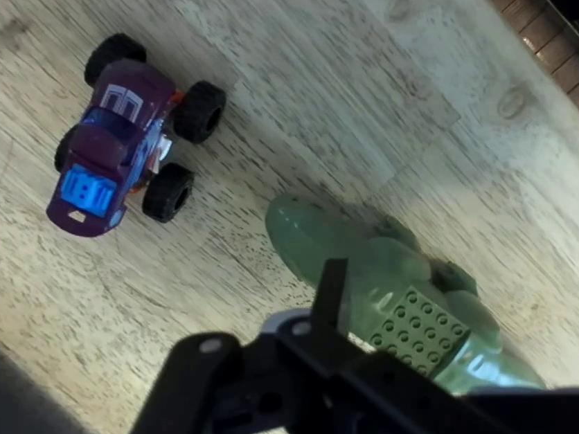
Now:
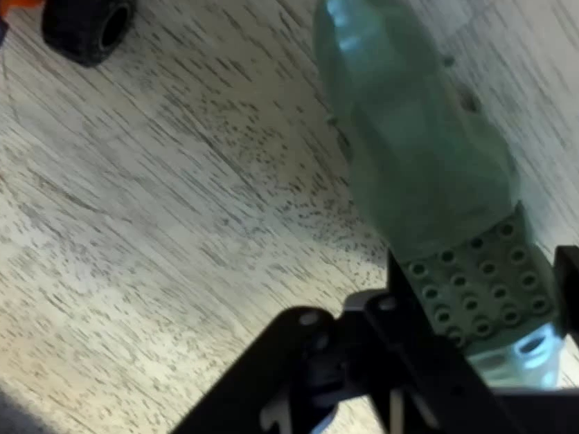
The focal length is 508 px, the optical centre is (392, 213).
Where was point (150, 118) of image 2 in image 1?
[200, 246]
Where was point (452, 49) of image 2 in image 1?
[386, 192]
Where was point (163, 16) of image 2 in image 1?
[208, 187]
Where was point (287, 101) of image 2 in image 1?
hidden
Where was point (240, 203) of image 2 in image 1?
[257, 297]
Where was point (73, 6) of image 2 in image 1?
[160, 193]
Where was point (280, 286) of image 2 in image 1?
hidden
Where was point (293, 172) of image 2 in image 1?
[290, 275]
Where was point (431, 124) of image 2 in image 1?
[360, 248]
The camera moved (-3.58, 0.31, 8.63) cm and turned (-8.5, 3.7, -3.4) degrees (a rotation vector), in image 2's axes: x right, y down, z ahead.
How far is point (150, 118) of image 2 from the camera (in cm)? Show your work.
Same point in image 1: (200, 246)
Lens distortion: small
Corrected for the turn = (200, 246) rotated by (8.5, -3.7, 3.4) degrees = (161, 158)
Disparity in y = 158 − 118 = 40 px
Pixels from centre = 158 − 213 = -55 px
Depth = (focal length × move down − pixels from centre × move ahead) / disparity = (508 × 0.31 − (-55) × 8.63) / 40 = (157.48 − (-474.65)) / 40 = 632.13 / 40 = 15.8 cm
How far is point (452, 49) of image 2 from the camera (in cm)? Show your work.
Same point in image 1: (386, 192)
Lens distortion: small
Corrected for the turn = (386, 192) rotated by (8.5, -3.7, 3.4) degrees = (356, 114)
Disparity in x = 356 − 452 = -96 px
Pixels from centre = 356 − 392 = -36 px
Depth = (focal length × move right − pixels from centre × move ahead) / disparity = (508 × (-3.58) − (-36) × 8.63) / (-96) = (-1818.64 − (-310.68)) / (-96) = -1507.96 / (-96) = 15.7 cm
